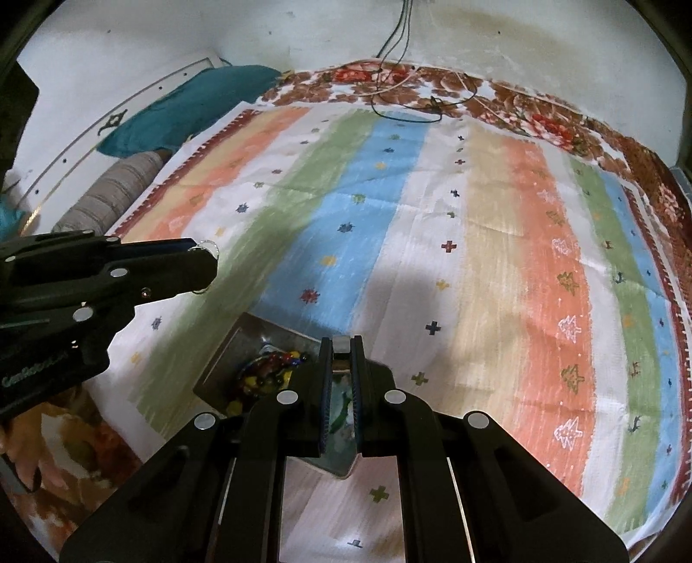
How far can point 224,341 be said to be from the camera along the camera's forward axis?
0.21 metres

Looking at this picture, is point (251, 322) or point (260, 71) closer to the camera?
point (251, 322)

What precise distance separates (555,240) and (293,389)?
1.391ft

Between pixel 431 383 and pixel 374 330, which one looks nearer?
pixel 431 383

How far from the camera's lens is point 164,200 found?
18.62 inches

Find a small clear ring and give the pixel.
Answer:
(208, 248)

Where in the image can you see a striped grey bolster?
(117, 191)

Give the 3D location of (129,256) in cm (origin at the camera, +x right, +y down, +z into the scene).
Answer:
(-9.6, -1.2, 8.9)

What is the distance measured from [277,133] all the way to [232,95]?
368 millimetres

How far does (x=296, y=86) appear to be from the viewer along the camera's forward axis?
74.8cm

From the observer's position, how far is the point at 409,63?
0.68m

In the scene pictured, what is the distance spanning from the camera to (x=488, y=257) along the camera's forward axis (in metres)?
0.31

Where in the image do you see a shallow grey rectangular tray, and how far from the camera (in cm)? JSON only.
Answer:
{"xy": [242, 342], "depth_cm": 23.4}

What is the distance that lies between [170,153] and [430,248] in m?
0.72

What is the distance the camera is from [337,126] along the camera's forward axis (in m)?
0.56

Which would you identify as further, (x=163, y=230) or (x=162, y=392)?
(x=163, y=230)

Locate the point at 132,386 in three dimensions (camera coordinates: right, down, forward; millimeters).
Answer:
(-267, 130, 237)

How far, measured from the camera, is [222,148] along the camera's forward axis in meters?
0.57

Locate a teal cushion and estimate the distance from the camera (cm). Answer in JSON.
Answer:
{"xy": [190, 108], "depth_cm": 60.1}

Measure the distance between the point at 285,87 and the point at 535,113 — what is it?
84.8 centimetres

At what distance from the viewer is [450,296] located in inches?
11.11
